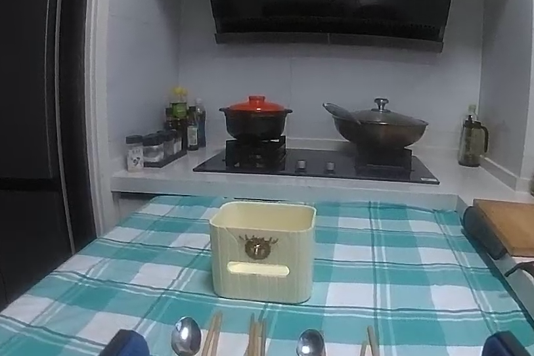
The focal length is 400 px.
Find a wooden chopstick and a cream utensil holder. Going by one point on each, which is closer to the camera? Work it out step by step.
Wooden chopstick: at (366, 340), depth: about 53.7 cm
Cream utensil holder: at (260, 243), depth: about 59.3 cm
Depths: 53.7 < 59.3
Closer: wooden chopstick
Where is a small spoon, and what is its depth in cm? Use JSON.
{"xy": [311, 343], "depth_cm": 50.0}
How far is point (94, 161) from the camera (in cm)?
104.8
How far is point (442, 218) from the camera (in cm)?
103.6
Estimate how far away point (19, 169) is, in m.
1.083
